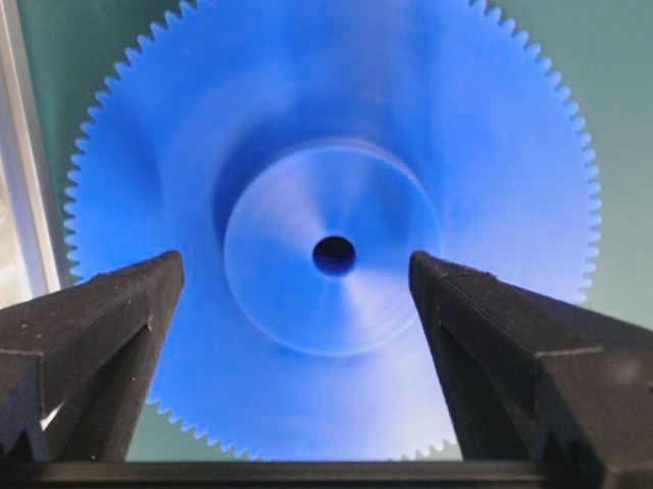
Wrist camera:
Tell me how far into the scene the gear at <337, 133> sits, measured from the camera. No need to be exact.
=> 18 centimetres
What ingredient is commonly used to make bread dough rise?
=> Yeast
What's the depth to pixel <478, 93>? No need to be exact.
=> 18 centimetres
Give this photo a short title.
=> Blue gear between gripper fingers
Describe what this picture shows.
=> A large blue toothed wheel with a raised round center and a hole lies on a green surface, seen between two dark gripper fingers.
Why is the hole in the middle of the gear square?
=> The hole in the middle is round, not square.
